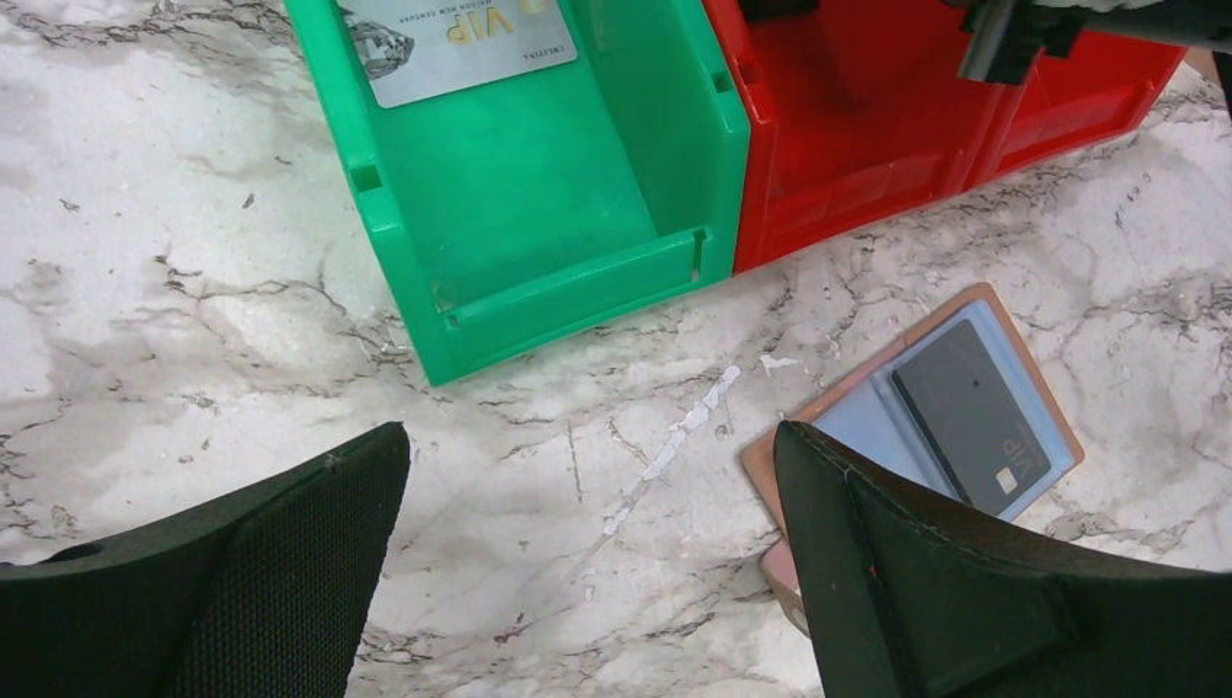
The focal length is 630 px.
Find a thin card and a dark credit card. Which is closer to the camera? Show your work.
Thin card: pixel (438, 47), depth ≈ 25.2 cm
Dark credit card: pixel (952, 386), depth ≈ 29.3 cm
Depths: 25.2 < 29.3
Answer: thin card
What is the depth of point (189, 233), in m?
0.23
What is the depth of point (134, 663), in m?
0.06
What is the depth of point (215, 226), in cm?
22.7
